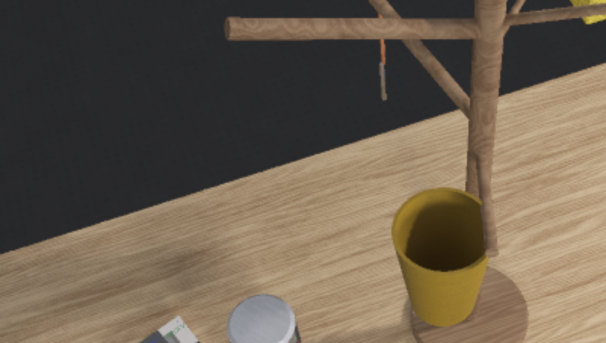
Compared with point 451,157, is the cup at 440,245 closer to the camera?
Yes.
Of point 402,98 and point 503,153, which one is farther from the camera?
Point 402,98 is deeper.
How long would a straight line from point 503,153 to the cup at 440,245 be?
About 39.2 centimetres, straight-line.
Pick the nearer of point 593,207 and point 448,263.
That would be point 448,263.
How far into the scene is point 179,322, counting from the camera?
Around 101.8 centimetres.
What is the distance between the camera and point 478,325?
Estimated at 98.7 centimetres.
